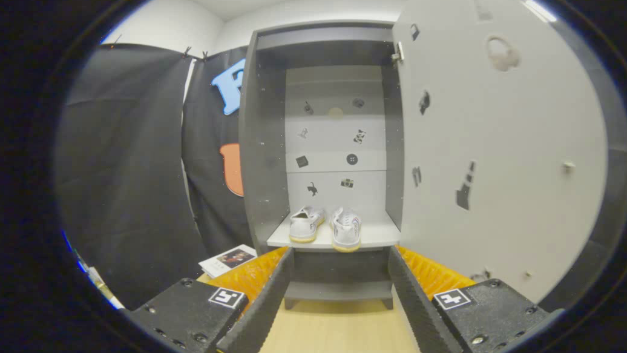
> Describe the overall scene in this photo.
A tall grey cabinet stands with its door swung open to the right, and a pair of white shoes sits on a shelf inside. Dark fabric hangs on the left beside blue and orange letter-like shapes, and a printed sheet or booklet lies below. Two gripper fingers with orange parts and black-and-white markers reach in from the bottom of the view.
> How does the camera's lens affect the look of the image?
The wide fisheye-style lens bends straight lines and leaves dark, rounded corners around the view.
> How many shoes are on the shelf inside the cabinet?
There are two shoes on the shelf.
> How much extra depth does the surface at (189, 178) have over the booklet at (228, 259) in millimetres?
267 millimetres more distance.
